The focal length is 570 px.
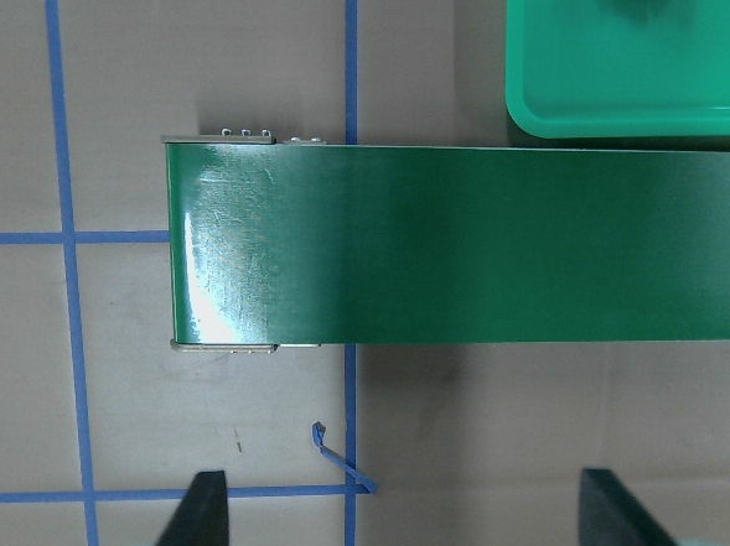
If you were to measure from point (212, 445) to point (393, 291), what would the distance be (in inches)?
9.17

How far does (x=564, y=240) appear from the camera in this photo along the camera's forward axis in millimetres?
438

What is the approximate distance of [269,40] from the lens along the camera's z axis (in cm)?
46.8

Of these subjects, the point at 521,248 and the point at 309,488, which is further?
the point at 309,488

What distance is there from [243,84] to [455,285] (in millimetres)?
240

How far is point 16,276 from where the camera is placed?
1.595 ft

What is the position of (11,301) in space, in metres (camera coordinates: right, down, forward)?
(-0.303, 0.024, 0.490)

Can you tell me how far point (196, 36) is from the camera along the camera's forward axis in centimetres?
46.4

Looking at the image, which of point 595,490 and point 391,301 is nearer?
point 595,490

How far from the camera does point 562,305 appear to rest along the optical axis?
44.5cm

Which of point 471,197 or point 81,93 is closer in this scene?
point 471,197

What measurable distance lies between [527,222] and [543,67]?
0.15 metres

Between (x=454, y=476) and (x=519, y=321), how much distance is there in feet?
0.61

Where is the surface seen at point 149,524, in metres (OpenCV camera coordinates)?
(-0.200, 0.234, 0.534)

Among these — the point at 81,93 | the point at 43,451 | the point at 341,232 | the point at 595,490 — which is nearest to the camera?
the point at 595,490

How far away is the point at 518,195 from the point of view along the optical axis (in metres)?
0.43

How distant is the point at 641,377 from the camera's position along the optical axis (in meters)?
0.54

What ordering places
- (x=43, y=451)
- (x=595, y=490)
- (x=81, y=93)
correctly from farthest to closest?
(x=43, y=451)
(x=81, y=93)
(x=595, y=490)

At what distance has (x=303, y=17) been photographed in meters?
0.47

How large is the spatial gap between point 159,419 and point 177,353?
0.211 ft

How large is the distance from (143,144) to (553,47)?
354mm

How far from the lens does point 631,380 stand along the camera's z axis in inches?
21.24

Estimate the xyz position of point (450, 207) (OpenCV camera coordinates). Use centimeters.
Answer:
(6.4, -4.9, 42.8)
